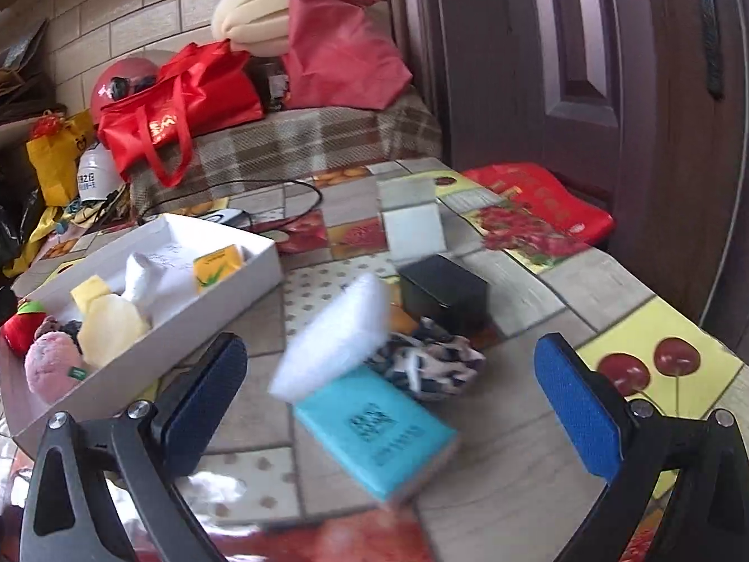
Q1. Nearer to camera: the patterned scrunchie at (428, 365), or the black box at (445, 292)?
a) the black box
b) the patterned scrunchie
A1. b)

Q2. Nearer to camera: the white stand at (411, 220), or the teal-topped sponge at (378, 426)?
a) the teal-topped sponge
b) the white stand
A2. a)

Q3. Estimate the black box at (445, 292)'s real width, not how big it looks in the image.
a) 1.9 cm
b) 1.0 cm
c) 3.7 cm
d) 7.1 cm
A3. d)

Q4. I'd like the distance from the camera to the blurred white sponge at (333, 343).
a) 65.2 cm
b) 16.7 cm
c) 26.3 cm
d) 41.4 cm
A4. b)

